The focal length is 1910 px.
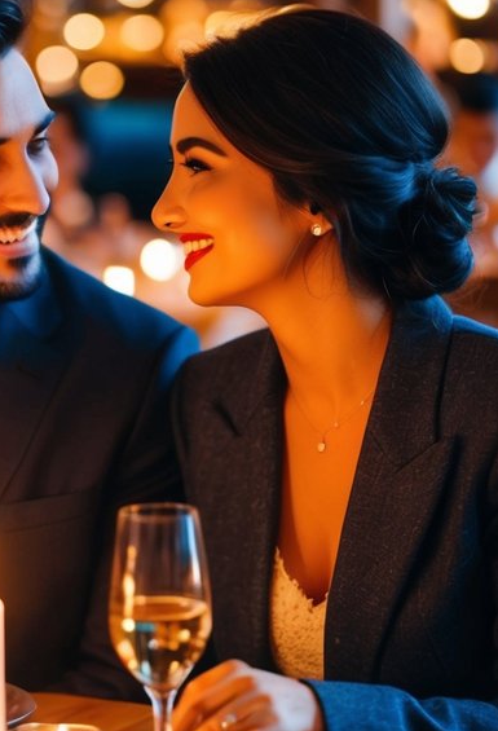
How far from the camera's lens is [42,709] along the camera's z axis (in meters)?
1.81

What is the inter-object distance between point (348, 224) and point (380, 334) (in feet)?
0.43

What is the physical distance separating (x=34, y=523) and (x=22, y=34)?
57cm

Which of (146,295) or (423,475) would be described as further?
(146,295)

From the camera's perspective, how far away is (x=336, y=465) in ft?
6.69

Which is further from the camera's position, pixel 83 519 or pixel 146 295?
pixel 146 295

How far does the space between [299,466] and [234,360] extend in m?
0.14

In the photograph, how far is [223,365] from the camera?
2115 millimetres

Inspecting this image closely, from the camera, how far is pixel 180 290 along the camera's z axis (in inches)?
166

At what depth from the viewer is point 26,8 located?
221 centimetres

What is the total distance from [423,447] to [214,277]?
300 mm

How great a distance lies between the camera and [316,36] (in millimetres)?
1980

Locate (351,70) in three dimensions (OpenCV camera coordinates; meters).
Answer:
(0.11, -0.30, 1.98)

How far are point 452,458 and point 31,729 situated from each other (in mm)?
607

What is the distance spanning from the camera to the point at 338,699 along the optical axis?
1.58 meters

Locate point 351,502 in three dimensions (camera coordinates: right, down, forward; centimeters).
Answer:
(10, 13, 189)

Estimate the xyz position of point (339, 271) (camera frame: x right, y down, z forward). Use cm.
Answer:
(10, -10, 202)

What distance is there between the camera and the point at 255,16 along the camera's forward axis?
2.05 m

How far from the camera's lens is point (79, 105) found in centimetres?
553

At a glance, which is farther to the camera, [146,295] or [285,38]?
[146,295]

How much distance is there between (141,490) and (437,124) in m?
0.53
